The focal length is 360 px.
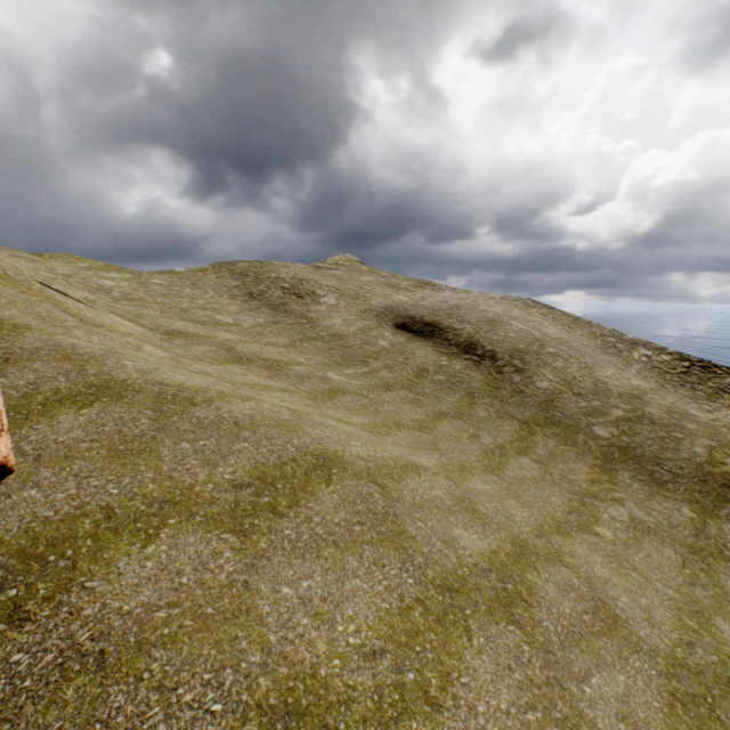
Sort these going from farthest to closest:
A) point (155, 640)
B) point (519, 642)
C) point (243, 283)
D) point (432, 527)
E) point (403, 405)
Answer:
point (243, 283) → point (403, 405) → point (432, 527) → point (519, 642) → point (155, 640)

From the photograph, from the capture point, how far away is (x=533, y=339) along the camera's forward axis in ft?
78.2

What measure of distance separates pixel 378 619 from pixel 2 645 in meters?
3.92

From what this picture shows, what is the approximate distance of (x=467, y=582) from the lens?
240 inches

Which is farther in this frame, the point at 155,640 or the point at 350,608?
the point at 350,608

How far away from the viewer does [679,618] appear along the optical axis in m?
7.95

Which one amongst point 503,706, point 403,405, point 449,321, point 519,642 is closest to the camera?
point 503,706

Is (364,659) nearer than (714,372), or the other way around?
(364,659)

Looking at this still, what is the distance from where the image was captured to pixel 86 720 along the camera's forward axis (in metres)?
3.17

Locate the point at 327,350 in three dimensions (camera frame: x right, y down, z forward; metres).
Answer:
(-2.13, -0.82, 20.94)

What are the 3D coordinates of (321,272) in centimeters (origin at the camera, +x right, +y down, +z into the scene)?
(-496, -1050, 4122)

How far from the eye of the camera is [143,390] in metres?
7.35

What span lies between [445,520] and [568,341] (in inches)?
1008

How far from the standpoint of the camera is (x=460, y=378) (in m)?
19.8

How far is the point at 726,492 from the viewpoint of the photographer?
13.2m

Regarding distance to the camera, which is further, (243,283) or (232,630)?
(243,283)

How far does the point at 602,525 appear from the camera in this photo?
11180 mm

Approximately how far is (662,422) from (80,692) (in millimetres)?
20907

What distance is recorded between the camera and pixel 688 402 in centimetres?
2798

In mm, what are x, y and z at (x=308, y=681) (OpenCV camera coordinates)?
(-591, 3311, 3818)

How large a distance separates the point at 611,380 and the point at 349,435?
17996 mm

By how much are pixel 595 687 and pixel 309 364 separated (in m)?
15.1

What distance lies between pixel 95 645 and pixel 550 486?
42.9 ft
